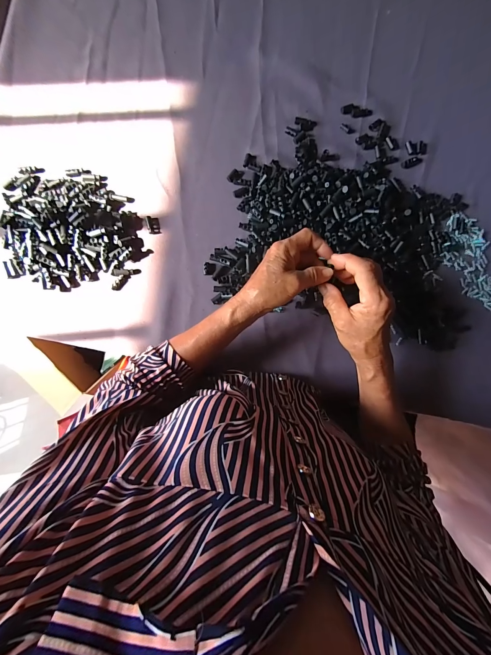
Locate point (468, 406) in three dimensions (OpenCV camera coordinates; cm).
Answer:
(35.2, 12.5, 44.8)

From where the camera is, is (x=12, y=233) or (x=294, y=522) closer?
(x=294, y=522)

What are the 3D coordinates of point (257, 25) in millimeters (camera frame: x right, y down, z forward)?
(18, -453, 426)

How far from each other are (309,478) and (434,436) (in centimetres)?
59.6

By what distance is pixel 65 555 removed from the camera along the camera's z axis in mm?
146

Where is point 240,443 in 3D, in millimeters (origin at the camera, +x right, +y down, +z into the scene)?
(-4, 92, 224)

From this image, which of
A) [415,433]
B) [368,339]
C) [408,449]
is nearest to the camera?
[368,339]

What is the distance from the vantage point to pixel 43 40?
40.6 centimetres

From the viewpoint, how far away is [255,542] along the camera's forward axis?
0.543ft

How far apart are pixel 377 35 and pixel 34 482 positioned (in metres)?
0.709

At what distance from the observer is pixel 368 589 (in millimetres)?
167

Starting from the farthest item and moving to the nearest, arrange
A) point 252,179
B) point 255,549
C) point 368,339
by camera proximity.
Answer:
point 252,179
point 368,339
point 255,549

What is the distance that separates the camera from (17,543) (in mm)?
150

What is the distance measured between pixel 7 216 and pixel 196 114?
30.0 centimetres

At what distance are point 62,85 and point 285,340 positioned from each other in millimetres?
485

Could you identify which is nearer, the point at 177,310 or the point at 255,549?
the point at 255,549

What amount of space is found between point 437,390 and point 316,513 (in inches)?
13.99

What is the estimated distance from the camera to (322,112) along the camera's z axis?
0.425 m

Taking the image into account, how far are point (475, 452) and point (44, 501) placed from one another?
0.694 meters

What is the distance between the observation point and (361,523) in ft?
0.672

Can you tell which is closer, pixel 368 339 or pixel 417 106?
pixel 368 339

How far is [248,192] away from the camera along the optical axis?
0.412 meters

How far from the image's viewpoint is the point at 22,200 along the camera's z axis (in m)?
0.389
